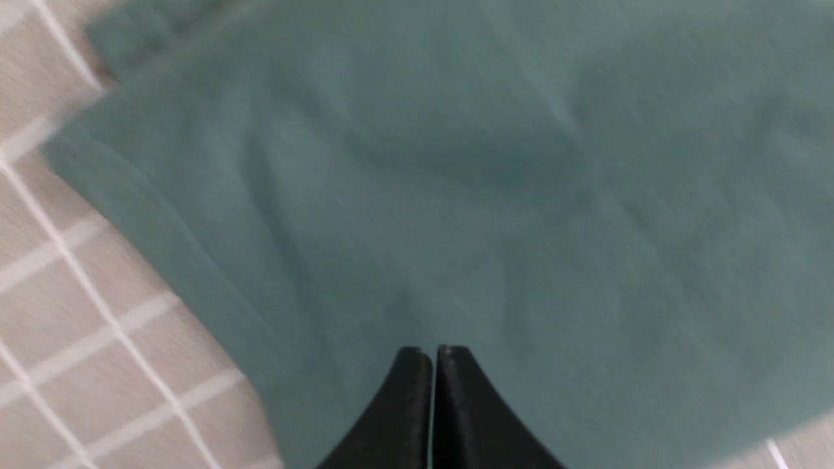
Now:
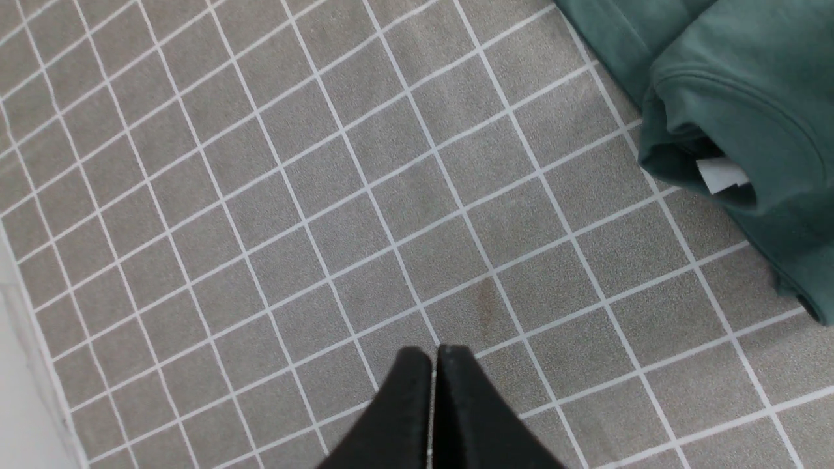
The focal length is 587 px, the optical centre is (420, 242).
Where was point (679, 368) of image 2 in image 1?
out of view
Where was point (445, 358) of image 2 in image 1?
on the gripper
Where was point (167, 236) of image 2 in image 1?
out of view
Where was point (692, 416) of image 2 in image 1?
out of view
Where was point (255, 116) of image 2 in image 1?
out of view
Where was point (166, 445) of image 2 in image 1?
out of view
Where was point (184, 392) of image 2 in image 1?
out of view
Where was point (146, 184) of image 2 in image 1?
out of view
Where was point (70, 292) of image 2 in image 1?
out of view
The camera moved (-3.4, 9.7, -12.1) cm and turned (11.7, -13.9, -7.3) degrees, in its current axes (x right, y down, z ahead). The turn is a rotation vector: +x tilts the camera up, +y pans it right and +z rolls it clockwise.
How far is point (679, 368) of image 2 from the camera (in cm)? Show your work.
Same point in image 1: out of view, so can't triangulate
Depth ≈ 30.1 cm
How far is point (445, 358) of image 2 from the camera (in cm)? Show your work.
Same point in image 1: it moves with the camera, so can't triangulate
Depth ≈ 10.7 cm
